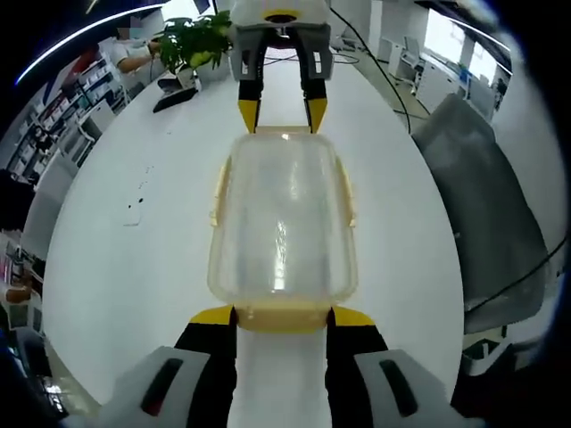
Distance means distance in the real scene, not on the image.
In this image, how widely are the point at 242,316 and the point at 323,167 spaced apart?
0.489ft

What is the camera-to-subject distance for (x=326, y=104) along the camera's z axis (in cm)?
16.8

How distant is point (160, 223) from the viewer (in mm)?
272

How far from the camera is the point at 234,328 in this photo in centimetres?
8.7

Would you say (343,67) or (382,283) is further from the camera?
(343,67)

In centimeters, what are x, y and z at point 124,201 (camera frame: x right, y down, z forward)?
(-34.9, -4.3, 30.6)

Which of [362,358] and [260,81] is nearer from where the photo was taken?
[362,358]

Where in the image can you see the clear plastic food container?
(283, 218)

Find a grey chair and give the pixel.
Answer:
(486, 178)

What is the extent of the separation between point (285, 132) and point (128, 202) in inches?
14.13

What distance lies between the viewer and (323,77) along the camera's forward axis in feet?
0.480

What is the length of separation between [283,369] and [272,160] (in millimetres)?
237

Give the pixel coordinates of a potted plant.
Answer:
(192, 40)

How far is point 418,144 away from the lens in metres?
0.331

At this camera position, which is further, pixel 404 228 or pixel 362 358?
pixel 404 228

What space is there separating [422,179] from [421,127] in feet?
0.490

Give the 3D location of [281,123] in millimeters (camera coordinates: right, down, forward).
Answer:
(-3, -204, 360)

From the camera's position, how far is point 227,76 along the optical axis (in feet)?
1.764

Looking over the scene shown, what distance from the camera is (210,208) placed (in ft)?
0.913

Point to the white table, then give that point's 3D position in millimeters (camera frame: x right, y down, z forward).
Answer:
(134, 259), at (-255, 66, 246)

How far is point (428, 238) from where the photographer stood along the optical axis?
9.13 inches
